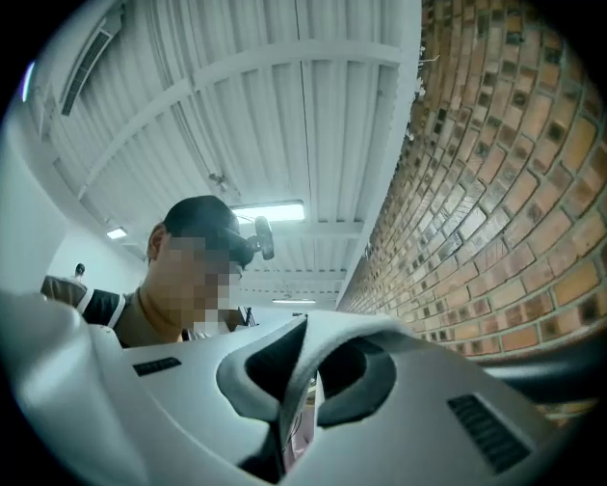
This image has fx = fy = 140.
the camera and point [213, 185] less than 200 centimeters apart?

Yes

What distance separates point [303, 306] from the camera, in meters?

That's 4.351 meters.

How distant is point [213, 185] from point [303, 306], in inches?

About 159.3 inches, straight-line.

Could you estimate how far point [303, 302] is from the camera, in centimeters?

Maybe 413.2 centimeters.

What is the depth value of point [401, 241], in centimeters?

Around 79.0 centimeters.

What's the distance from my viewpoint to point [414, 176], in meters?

The depth is 0.598 meters.

